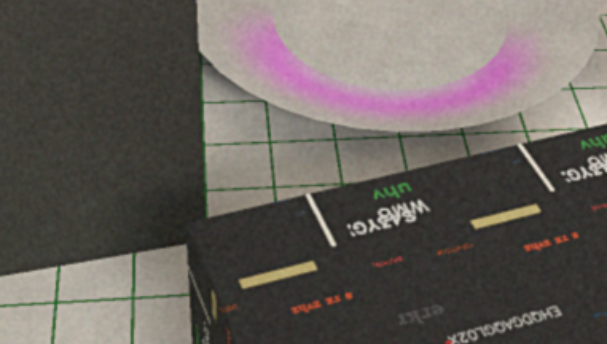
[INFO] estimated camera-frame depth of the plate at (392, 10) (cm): 57.4
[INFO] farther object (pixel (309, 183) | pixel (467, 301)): pixel (309, 183)
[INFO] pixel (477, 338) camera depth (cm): 36.3
